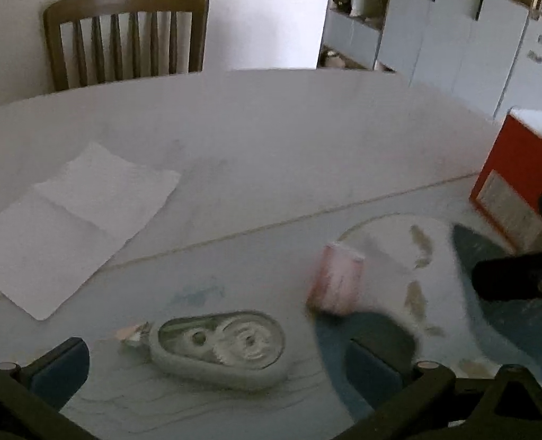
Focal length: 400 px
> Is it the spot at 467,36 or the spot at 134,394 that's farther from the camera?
spot at 467,36
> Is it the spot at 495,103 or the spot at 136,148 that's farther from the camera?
spot at 495,103
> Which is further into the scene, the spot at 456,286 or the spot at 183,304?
spot at 456,286
